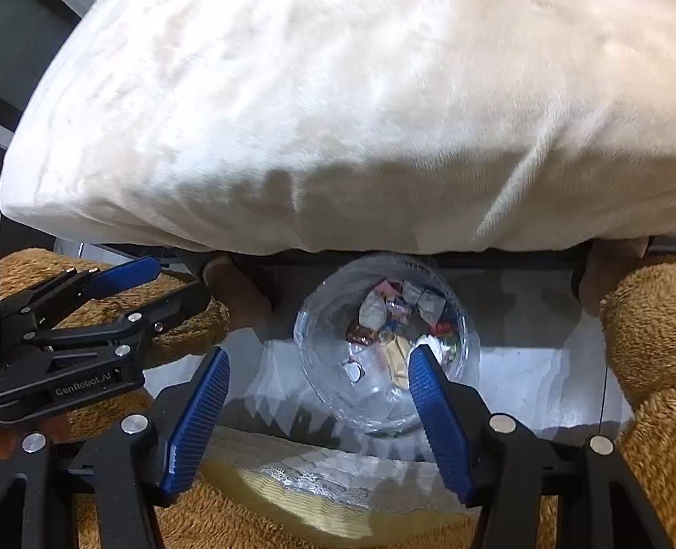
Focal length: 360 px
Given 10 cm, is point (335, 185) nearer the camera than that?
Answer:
No.
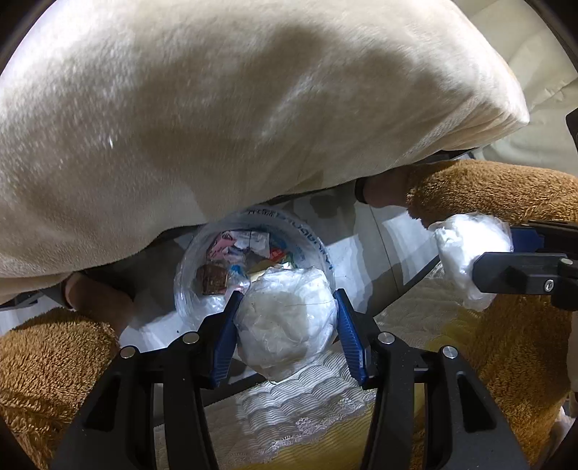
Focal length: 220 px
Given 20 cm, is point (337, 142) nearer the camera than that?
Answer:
Yes.
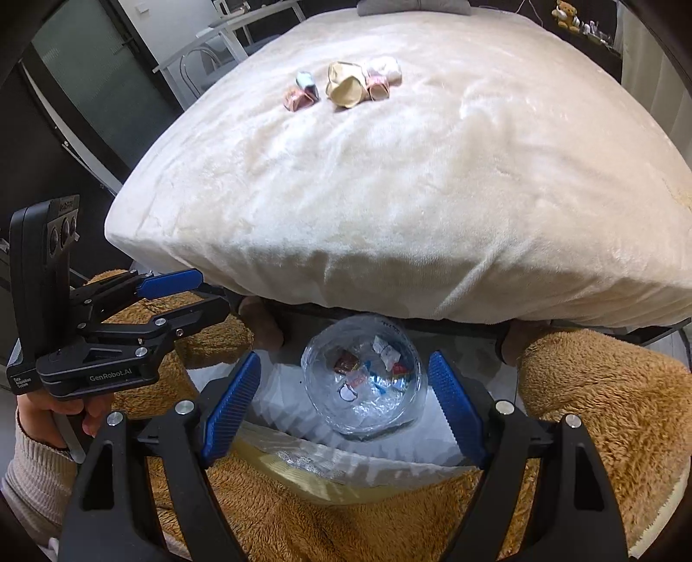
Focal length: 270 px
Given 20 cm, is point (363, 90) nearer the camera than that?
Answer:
No.
